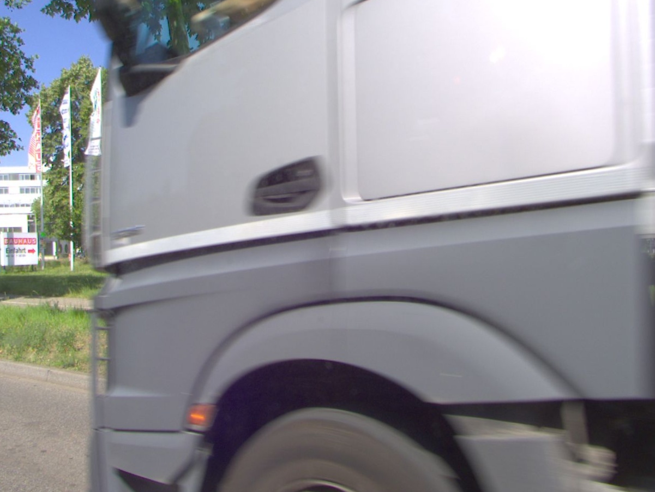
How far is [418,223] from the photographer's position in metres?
1.62

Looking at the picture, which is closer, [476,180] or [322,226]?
[476,180]

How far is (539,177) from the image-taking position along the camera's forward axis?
1.54 meters

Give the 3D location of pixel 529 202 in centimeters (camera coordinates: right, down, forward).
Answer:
(54, -11, 149)

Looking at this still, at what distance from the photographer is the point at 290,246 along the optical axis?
1807mm

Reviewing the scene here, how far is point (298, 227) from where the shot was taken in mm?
1827

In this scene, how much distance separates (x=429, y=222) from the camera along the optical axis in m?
1.61

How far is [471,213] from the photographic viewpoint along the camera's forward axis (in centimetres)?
156

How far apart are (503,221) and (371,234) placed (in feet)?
1.22

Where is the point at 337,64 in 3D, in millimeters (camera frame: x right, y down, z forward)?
(26, -496, 1549)

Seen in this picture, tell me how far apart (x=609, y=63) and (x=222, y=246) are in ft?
4.84

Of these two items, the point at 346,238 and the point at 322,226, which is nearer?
the point at 346,238

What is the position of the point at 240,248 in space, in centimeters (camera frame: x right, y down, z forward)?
(-31, 1, 185)

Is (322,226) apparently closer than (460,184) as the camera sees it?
No

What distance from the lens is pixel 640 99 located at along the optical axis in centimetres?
115

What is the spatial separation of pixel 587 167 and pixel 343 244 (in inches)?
27.0

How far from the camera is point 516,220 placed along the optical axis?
1.49 m

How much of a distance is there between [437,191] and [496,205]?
185mm

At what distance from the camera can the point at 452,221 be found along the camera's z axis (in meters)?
1.58

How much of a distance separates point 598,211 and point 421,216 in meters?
0.57

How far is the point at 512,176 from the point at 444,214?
0.21m
